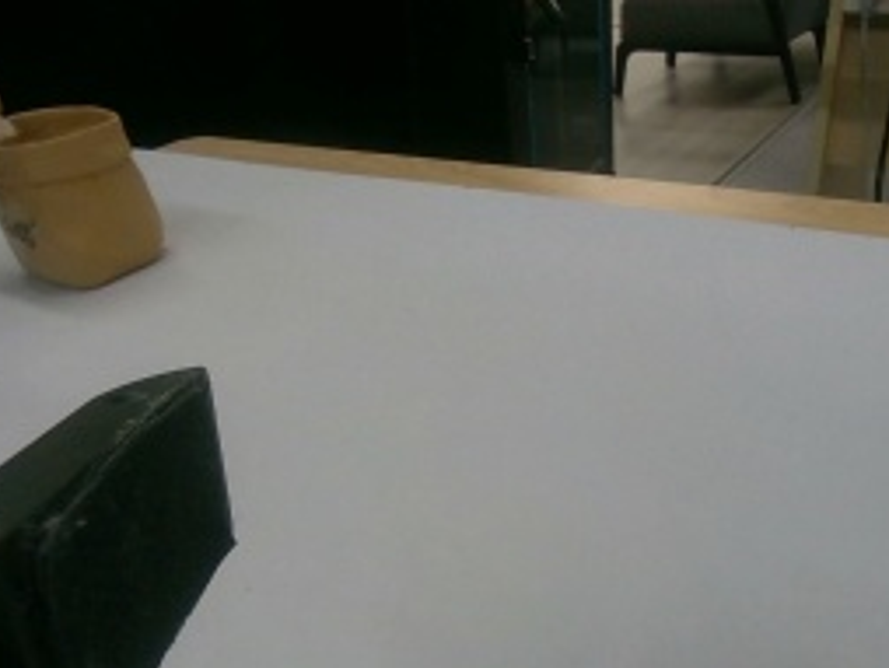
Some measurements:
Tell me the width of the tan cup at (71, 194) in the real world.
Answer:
around 7.4 centimetres
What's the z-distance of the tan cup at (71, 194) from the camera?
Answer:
around 37.7 centimetres
